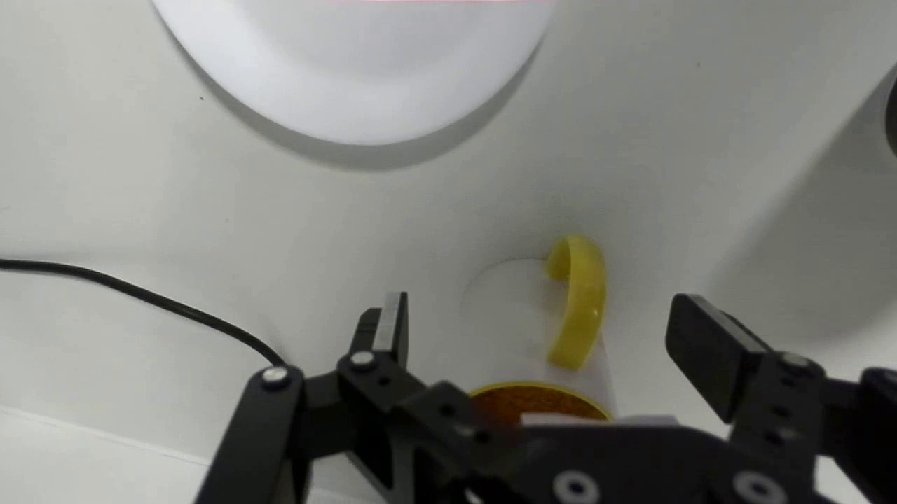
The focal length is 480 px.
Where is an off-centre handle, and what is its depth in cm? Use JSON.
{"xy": [586, 309], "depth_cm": 19.0}
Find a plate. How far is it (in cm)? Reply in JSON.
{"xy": [361, 105], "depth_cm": 23.1}
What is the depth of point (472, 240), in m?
0.270
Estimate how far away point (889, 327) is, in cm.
25.9
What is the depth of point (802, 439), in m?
0.084
